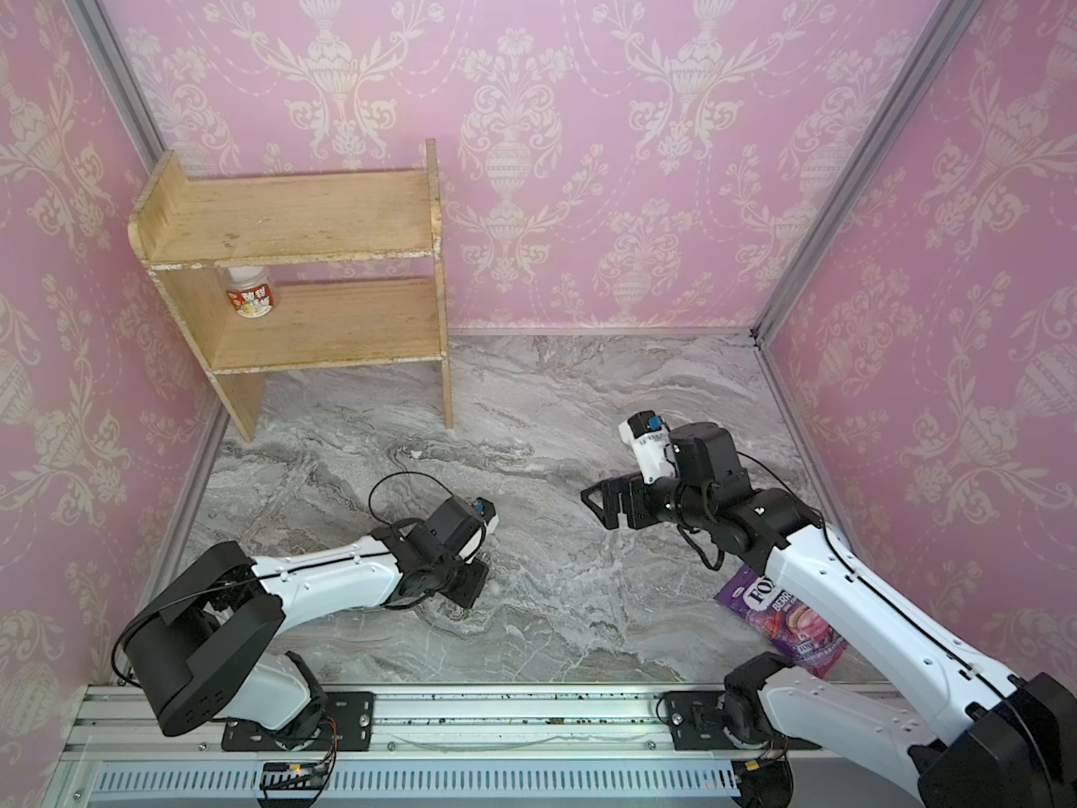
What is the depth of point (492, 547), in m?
0.912
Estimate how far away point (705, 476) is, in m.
0.614
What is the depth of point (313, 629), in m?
0.828
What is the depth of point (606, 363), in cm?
117.7
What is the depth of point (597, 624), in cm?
83.3
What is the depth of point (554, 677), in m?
0.784
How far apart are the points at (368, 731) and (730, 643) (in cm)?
53.8
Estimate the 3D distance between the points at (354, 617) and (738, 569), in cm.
61.9
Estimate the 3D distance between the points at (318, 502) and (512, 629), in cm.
39.7
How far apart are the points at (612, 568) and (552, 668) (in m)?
0.185
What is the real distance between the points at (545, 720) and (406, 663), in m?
0.211
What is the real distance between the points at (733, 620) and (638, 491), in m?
0.319
